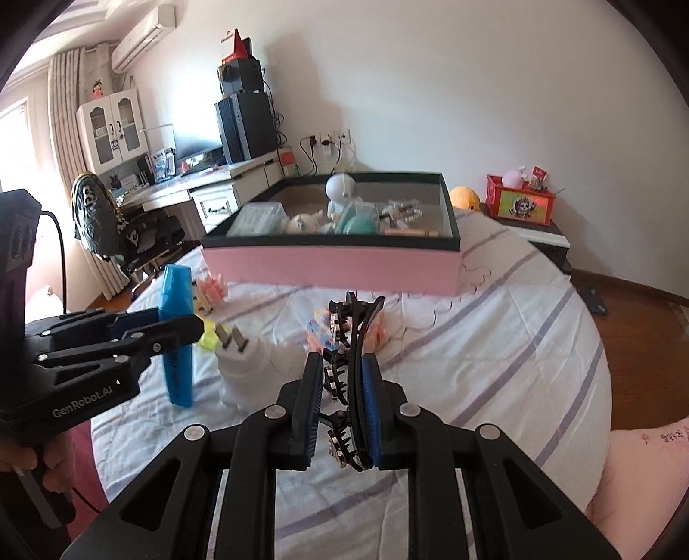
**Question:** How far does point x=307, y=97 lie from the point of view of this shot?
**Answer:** approximately 44.9in

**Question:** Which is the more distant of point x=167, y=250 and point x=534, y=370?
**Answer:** point x=167, y=250

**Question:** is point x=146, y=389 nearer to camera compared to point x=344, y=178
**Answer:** yes

